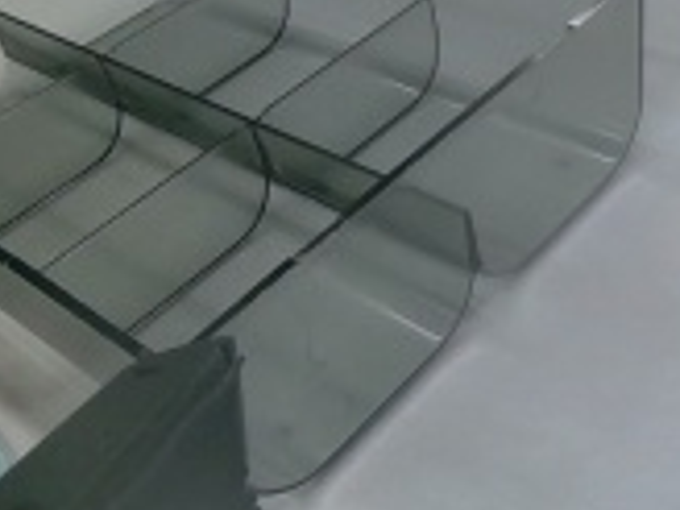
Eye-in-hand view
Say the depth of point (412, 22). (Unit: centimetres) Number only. 22.6
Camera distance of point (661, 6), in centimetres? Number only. 24.6
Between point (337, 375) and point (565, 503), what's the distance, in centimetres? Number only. 4.4
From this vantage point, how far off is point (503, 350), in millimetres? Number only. 172
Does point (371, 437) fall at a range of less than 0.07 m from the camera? nope
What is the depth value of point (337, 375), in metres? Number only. 0.154
